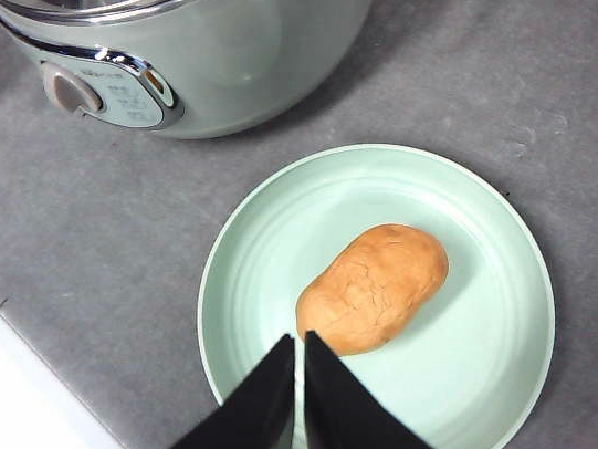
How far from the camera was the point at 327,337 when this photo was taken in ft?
0.841

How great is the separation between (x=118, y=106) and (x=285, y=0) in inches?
4.66

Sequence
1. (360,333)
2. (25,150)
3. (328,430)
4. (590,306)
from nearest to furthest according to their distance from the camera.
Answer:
(328,430) → (360,333) → (590,306) → (25,150)

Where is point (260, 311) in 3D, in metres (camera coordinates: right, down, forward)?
(-0.025, 0.055, 0.316)

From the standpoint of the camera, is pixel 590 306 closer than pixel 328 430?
No

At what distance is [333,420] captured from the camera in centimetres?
8.2

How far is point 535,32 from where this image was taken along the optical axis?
0.348 metres

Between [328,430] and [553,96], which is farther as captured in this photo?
[553,96]

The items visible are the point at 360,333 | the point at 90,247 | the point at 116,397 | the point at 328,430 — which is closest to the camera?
the point at 328,430

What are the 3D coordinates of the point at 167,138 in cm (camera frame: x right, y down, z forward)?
(-10.0, -6.5, 38.2)

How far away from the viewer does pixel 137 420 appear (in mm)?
314

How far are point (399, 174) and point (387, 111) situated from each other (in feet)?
0.191

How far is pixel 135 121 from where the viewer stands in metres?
0.314

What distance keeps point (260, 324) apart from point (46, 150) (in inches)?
9.15

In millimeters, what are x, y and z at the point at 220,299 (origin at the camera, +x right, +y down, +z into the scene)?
(-49, 47, 311)

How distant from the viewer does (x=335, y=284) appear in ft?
0.856

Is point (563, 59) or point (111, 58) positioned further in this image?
point (563, 59)

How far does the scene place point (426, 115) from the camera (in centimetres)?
34.5

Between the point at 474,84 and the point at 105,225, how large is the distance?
0.280m

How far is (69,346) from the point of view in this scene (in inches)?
13.42

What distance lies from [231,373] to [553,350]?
184mm

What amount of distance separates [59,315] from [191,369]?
0.108 m

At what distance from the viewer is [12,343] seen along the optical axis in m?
0.350
